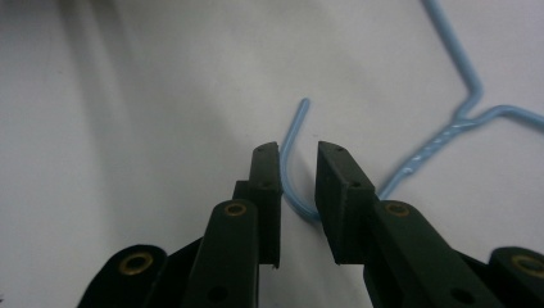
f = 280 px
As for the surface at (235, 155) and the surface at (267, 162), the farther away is the surface at (235, 155).
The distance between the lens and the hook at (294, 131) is 13.4 cm.
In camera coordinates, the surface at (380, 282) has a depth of 6.5 cm.
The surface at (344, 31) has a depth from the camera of 14.8 cm.
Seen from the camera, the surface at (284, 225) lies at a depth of 12.2 cm.
